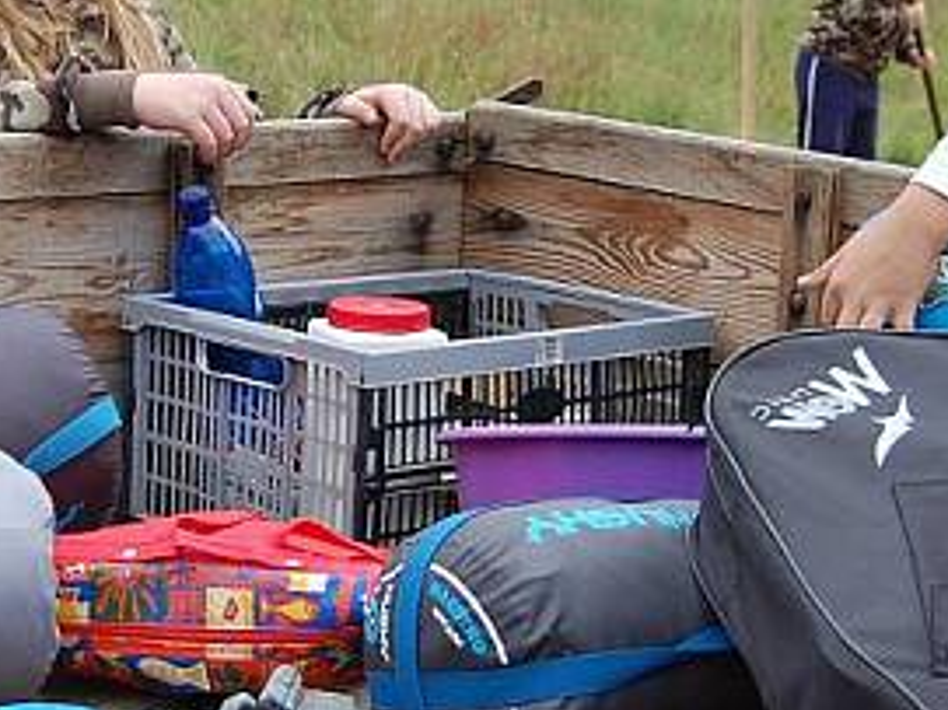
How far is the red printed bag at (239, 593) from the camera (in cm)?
335.0
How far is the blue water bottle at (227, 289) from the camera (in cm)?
401.2
